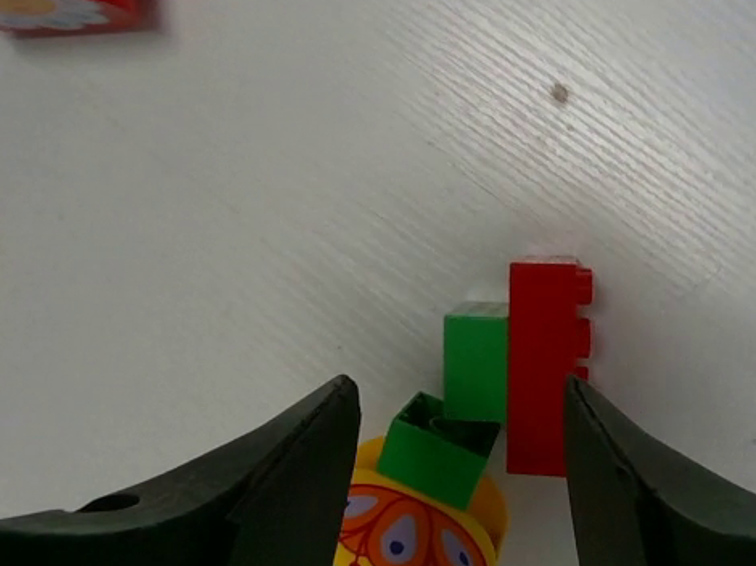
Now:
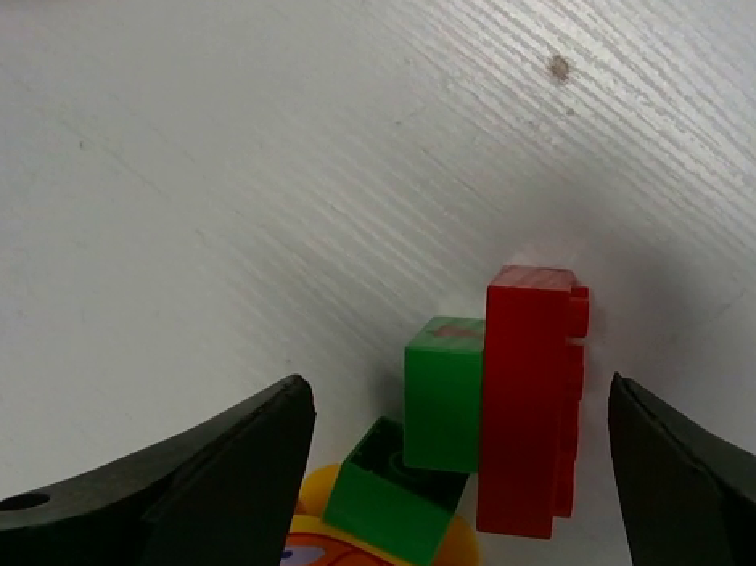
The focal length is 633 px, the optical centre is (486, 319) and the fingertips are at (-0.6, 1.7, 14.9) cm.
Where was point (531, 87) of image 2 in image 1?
[538, 110]
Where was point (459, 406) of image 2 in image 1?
[490, 365]
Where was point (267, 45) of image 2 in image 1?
[323, 87]
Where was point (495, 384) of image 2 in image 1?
[517, 351]
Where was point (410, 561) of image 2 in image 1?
[451, 504]
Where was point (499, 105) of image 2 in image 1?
[512, 125]
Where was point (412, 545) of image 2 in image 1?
[452, 489]
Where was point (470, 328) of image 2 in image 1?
[494, 308]
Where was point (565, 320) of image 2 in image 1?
[573, 295]
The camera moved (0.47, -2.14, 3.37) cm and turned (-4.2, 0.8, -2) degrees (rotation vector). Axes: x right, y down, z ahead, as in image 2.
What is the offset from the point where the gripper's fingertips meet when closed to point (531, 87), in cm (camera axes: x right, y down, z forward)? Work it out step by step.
Same point in image 1: (538, 110)
Lens distortion: small
Without the rotation = (538, 110) rotated by (4.2, -0.8, 2) degrees = (539, 59)
Disparity in y = 59 - 87 = -28 px
Pixels from centre = 59 - 319 = -260 px
Depth = (focal length * move down - pixels from centre * move ahead) / disparity = (633 * (-2.14) - (-260) * 3.37) / (-28) = (-1354.62 - (-876.2)) / (-28) = -478.42 / (-28) = 17.1 cm
Right of the camera = (x - centre x) * depth / focal length = (531 - 486) * 17.1 / 633 = 1.2 cm
Down from the camera = (y - centre y) * depth / focal length = (87 - 319) * 17.1 / 633 = -6.3 cm
From the fingertips = (right, down, depth) - fingertips = (1.2, -6.3, 17.1) - (-0.6, 1.7, 14.9) = (1.8, -8.0, 2.2) cm
Is that point where the fingertips would close? no
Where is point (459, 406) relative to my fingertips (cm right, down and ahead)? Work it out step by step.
Same point in image 1: (490, 365)
Lens distortion: small
Without the rotation = (490, 365) rotated by (4.2, -0.8, 2) degrees = (480, 318)
Disparity in y = 318 - 406 = -88 px
Pixels from centre = 318 - 319 = -1 px
Depth = (focal length * move down - pixels from centre * move ahead) / disparity = (633 * (-2.14) - (-1) * 3.37) / (-88) = (-1354.62 - (-3.37)) / (-88) = -1351.25 / (-88) = 15.4 cm
Right of the camera = (x - centre x) * depth / focal length = (459 - 486) * 15.4 / 633 = -0.7 cm
Down from the camera = (y - centre y) * depth / focal length = (406 - 319) * 15.4 / 633 = 2.1 cm
From the fingertips = (right, down, depth) - fingertips = (-0.7, 2.1, 15.4) - (-0.6, 1.7, 14.9) = (-0.1, 0.4, 0.5) cm
Is that point where the fingertips would close? yes
